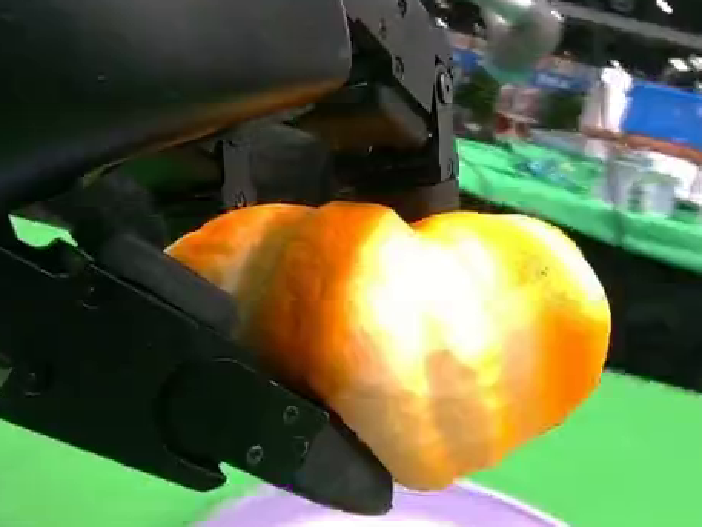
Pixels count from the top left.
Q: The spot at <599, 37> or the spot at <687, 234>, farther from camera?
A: the spot at <599, 37>
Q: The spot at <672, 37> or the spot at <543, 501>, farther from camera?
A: the spot at <672, 37>
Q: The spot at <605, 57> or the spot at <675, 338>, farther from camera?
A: the spot at <605, 57>
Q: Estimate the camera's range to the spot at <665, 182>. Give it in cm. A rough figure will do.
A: 81 cm
